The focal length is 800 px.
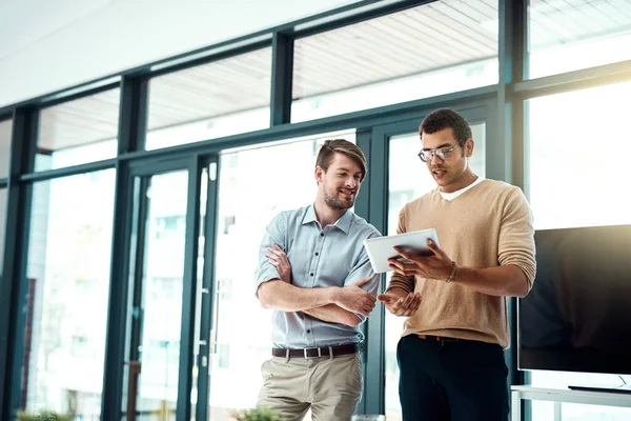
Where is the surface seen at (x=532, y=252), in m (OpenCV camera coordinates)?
(0.60, 0.12, 2.21)

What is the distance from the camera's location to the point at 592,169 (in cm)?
308

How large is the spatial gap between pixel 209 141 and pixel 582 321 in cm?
245

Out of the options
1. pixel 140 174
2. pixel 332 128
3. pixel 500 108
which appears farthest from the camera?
pixel 140 174

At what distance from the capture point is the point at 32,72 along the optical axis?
5.74 metres

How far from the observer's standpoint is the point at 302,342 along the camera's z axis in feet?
8.83

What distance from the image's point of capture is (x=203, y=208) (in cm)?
463

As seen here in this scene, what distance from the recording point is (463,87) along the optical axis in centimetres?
351

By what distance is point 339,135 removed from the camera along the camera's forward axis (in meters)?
3.98

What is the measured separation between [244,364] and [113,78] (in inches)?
80.9

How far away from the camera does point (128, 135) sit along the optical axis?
16.8 feet

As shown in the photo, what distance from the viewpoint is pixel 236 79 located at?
183 inches

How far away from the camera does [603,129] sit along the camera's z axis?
3096 mm

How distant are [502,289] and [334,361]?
0.73 metres

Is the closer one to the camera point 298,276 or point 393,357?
point 298,276

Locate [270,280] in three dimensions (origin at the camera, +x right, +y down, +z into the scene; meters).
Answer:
(-0.15, 0.24, 2.70)

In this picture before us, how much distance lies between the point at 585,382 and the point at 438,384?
957 mm

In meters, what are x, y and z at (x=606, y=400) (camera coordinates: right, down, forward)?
(0.93, 0.61, 2.55)

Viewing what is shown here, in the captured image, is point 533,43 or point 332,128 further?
point 332,128

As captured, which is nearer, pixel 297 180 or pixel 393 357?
pixel 393 357

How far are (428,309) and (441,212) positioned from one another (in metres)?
0.29

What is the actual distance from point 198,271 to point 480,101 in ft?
6.51

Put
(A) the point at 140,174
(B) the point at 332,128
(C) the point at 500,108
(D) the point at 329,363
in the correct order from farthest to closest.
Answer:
(A) the point at 140,174 > (B) the point at 332,128 > (C) the point at 500,108 > (D) the point at 329,363
